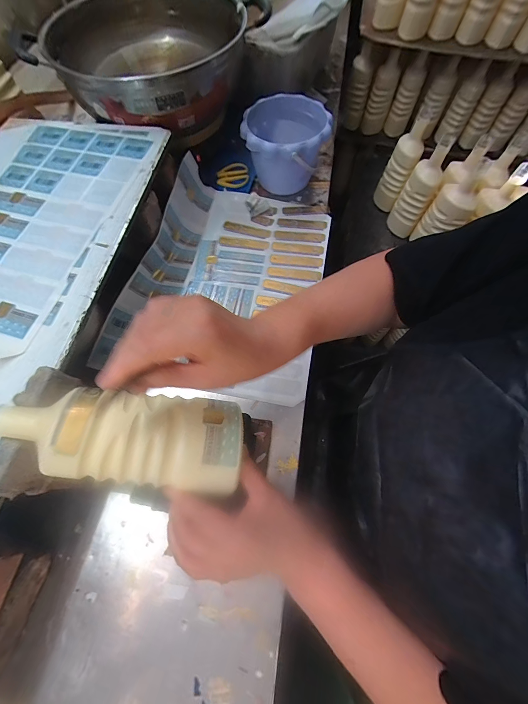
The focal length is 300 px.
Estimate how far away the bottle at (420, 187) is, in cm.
80.7
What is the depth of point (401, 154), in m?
0.825
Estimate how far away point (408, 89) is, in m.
1.064
